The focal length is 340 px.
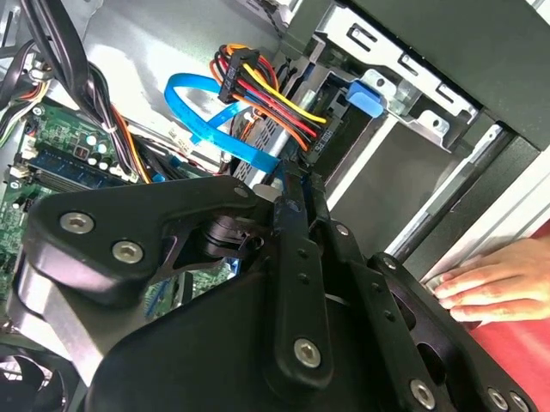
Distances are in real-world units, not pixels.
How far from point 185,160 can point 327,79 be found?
138mm

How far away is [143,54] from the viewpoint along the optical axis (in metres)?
0.275

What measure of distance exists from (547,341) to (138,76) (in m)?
0.609

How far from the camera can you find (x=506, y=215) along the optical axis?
41.1 cm

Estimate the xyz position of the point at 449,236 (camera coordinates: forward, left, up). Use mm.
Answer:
(176, -91, -17)

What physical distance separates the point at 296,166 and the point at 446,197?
79 mm

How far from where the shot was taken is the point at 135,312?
0.073 m

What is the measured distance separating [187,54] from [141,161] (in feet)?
0.336

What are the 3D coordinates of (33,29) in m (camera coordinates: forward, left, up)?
(0.164, 0.117, 0.085)

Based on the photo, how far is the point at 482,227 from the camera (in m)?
0.412

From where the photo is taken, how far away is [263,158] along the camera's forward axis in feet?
0.521

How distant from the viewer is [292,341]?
6.7cm

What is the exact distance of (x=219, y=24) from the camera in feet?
0.895

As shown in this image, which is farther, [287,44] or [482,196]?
[482,196]

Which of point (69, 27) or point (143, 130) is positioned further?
point (143, 130)

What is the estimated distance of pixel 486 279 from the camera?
39.6 centimetres

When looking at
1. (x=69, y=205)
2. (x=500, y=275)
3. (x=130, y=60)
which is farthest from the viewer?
(x=500, y=275)

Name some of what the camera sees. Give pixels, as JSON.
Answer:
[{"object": "blue flat cable", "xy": [199, 125]}]
